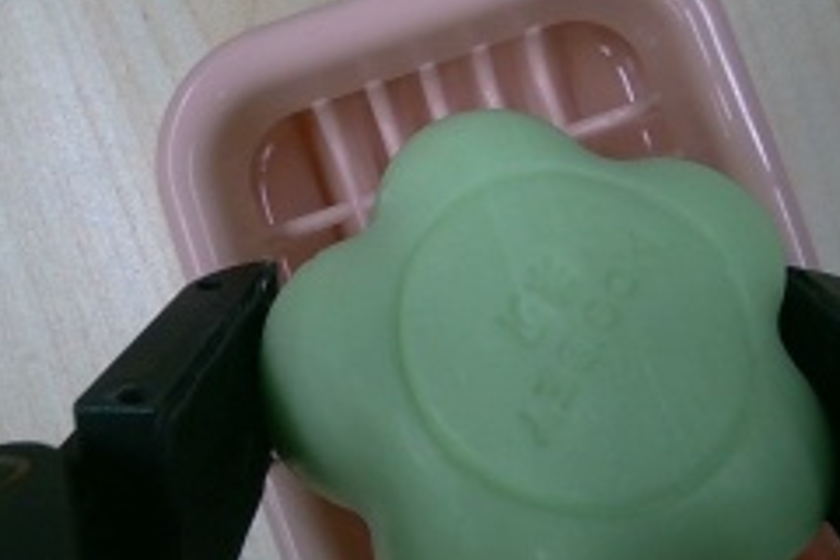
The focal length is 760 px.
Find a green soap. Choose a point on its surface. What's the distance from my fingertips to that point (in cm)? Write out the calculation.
Where the fingertips would meet: at (510, 299), depth ≈ 11.2 cm
Green soap: at (540, 404), depth ≈ 7.1 cm
Forward = object depth - fingertip depth = 7.1 - 11.2 = -4.1 cm
Right of the fingertips ≈ 0.0 cm
Down from the fingertips ≈ 0.7 cm
Distance = sqrt(forward^2 + right^2 + down^2) = sqrt((-4.1)^2 + 0.0^2 + 0.7^2) = 4.2 cm
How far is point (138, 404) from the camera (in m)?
0.07
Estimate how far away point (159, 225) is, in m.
0.14
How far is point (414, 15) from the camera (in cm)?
10.7
